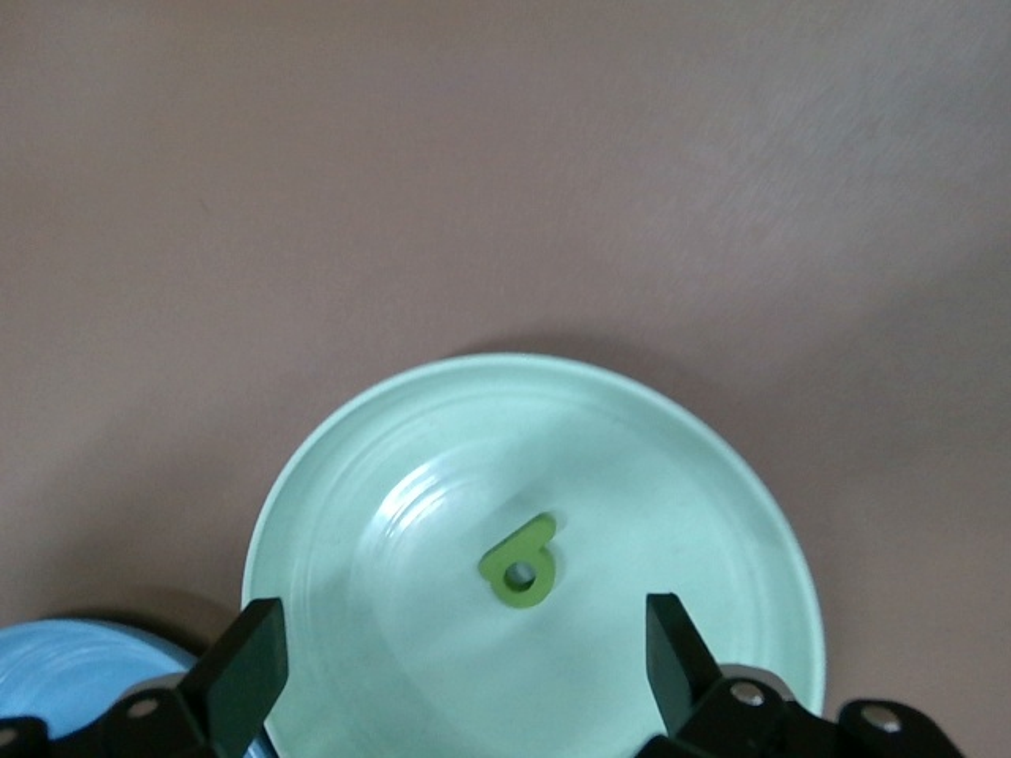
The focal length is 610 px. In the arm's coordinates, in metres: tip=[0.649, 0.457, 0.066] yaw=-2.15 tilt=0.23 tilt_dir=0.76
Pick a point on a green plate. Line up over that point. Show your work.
Green plate: pixel (465, 540)
Going straight down, the gripper lands at: (511, 539)
Error right in the picture ≈ -0.019 m
Error up in the picture ≈ -0.003 m
Picture right, in the arm's axes = (cos(yaw), sin(yaw)) = (cos(-2.15), sin(-2.15)) = (-0.547, -0.837)
Picture up, in the arm's axes = (-sin(yaw), cos(yaw)) = (0.837, -0.547)
Move = error right × picture right + error up × picture up = -0.019 × (-0.547, -0.837) + (-0.003) × (0.837, -0.547) = (0.008, 0.018) m
New position = tip + move = (0.649, 0.457) + (0.008, 0.018) = (0.657, 0.475) m
Distance to move = √(0.008² + 0.018²) = 0.01970 m
Lined up before the move (within 0.02 m)? 0.01970 < 0.02, so yes
